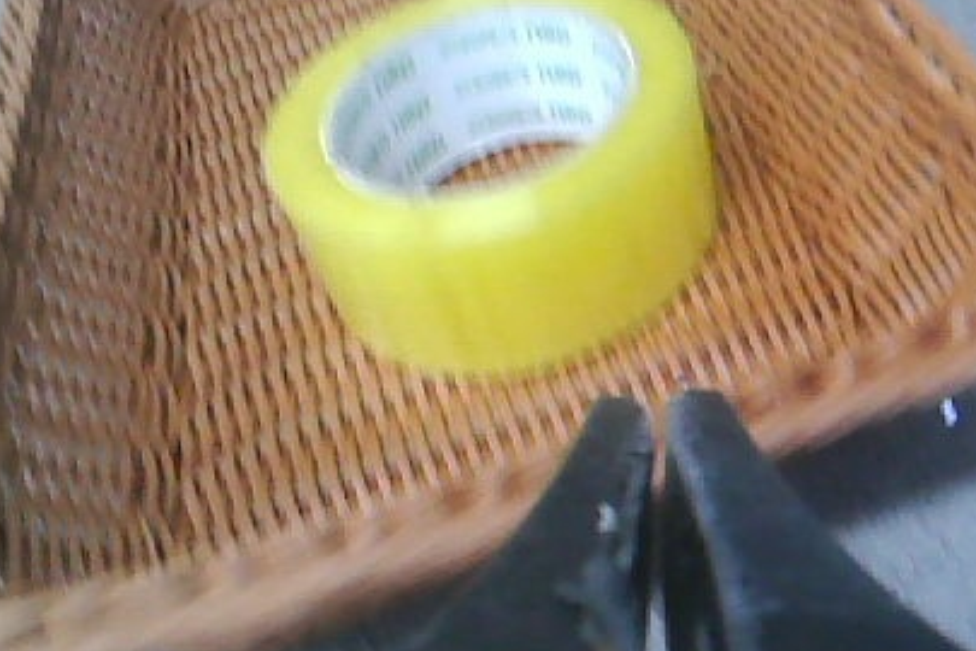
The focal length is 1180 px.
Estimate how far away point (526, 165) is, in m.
0.361
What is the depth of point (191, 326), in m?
0.328
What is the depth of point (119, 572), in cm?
26.4
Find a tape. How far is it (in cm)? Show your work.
Pixel: (509, 273)
Endpoints: (320, 272), (695, 69)
Apparent size = √((695 - 320)² + (272 - 69)²) = 426 px
Real size ≈ 10.2 cm
Distance from the camera = focal length · real size / apparent size = 1180 · 10.2 / 426 = 28.3 cm
